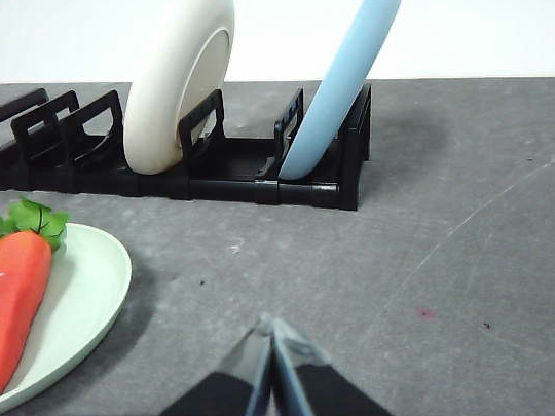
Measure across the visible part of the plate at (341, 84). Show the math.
True span ≈ 2.8 cm
Opposite edges: (325, 78), (357, 94)
Apparent span = √((357 − 325)² + (94 − 78)²) = 36 px
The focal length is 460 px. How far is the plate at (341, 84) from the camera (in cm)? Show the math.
Distance from the camera = focal length × true span / apparent span = 460 × 2.8 / 36 = 35.8 cm
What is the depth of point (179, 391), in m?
0.27
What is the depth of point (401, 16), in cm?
67.4
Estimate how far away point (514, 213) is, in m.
0.39
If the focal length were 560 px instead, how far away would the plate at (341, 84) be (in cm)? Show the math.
Distance from the camera = focal length × true span / apparent span = 560 × 2.8 / 36 = 43.6 cm
